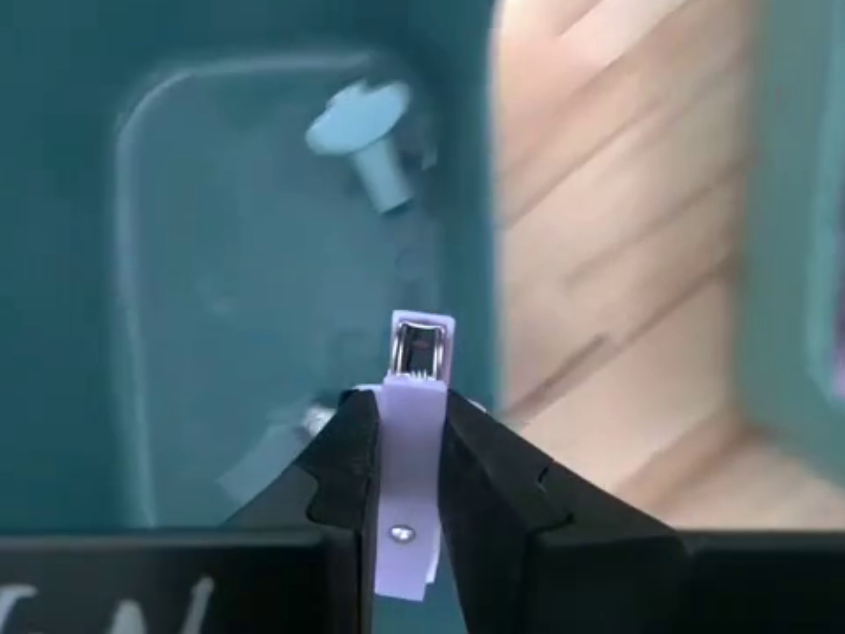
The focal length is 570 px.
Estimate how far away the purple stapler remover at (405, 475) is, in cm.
10.6
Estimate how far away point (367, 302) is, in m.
0.251
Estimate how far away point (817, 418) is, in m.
0.200
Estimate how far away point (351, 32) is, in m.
0.235
